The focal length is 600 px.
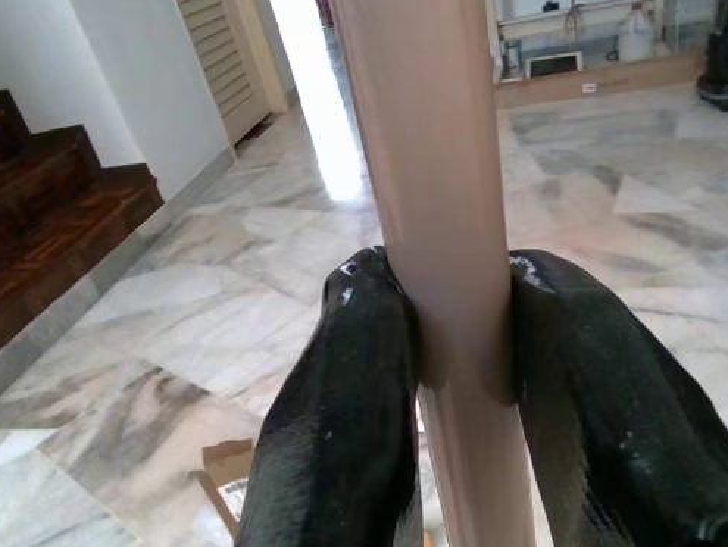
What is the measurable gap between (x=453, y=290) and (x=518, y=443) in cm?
3.5

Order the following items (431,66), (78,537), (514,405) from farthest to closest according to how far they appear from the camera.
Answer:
1. (78,537)
2. (514,405)
3. (431,66)

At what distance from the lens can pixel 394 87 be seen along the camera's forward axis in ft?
0.237

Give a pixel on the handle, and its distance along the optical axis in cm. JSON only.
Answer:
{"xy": [434, 206], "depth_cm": 7.8}

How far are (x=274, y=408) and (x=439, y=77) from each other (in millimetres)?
44

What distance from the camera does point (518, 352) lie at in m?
0.084

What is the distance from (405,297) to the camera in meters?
0.084

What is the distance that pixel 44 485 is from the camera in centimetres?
122.9

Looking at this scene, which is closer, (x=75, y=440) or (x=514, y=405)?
(x=514, y=405)

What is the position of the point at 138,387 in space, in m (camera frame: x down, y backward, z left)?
(0.267, -1.420, 0.522)

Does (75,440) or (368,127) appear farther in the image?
(75,440)

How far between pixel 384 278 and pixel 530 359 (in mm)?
23

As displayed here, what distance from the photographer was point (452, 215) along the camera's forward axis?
0.079 metres

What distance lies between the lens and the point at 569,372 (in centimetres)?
6.6

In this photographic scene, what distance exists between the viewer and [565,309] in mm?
76

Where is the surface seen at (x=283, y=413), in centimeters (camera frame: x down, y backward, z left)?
(1.6, -6.7, 0.9)

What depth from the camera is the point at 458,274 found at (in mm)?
80

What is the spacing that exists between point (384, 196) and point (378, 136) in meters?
0.010
